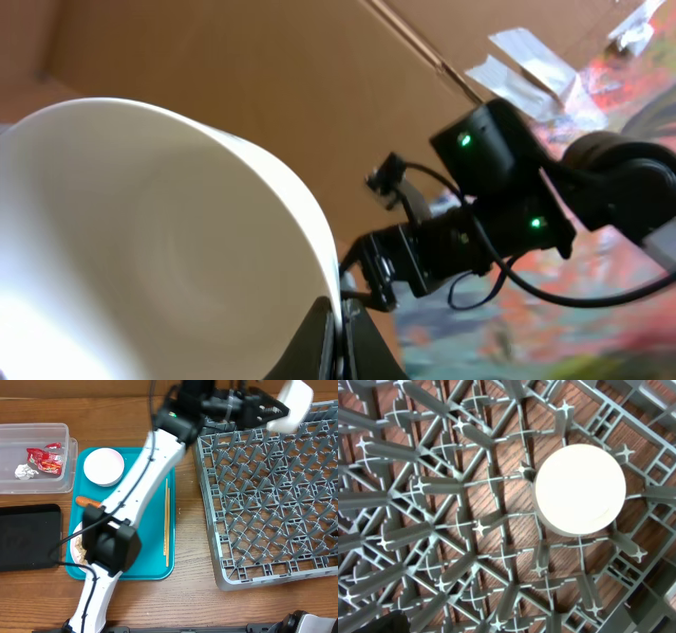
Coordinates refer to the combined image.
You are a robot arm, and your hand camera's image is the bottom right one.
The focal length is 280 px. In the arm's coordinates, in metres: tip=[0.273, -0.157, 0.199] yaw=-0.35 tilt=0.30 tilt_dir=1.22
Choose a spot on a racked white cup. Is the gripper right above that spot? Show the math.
Racked white cup: pixel (578, 488)
Spot straight below the gripper: (543, 532)
Gap right in the image: about 0.021 m
Gap up in the image: about 0.045 m
Image right, in the arm's axes = (cos(yaw), sin(yaw)) = (cos(-0.35), sin(-0.35)) = (0.939, -0.343)
Image up, in the arm's axes = (-sin(yaw), cos(yaw)) = (0.343, 0.939)
Move = gap right * image right + gap up * image up = 0.021 * (0.939, -0.343) + 0.045 * (0.343, 0.939) = (0.035, 0.035) m
Goal = tip + move = (0.273, -0.157) + (0.035, 0.035) = (0.308, -0.122) m
Length of the move = sqrt(0.035^2 + 0.035^2) = 0.049 m
Lined up (within 0.02 m)? 0.049 >= 0.02, so no
